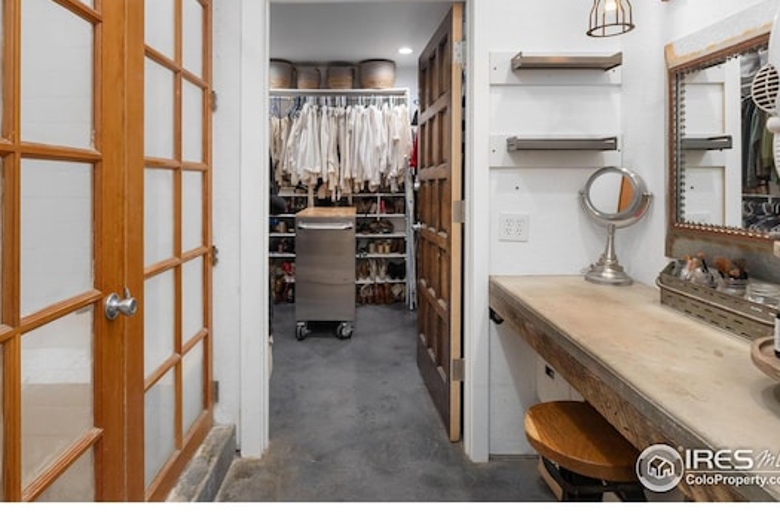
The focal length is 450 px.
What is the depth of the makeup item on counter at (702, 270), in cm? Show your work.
Edge pixels: (702, 254), (702, 284)
True size ≈ 9.2 cm
Size in pixels = 284 − 254 = 30 px
Depth = focal length × true size ÷ size in pixels = 450 × 9.2 ÷ 30 = 138.0 cm
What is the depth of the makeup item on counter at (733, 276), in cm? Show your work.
Edge pixels: (731, 259), (731, 295)
True size ≈ 10.4 cm
Size in pixels = 295 − 259 = 36 px
Depth = focal length × true size ÷ size in pixels = 450 × 10.4 ÷ 36 = 130.0 cm
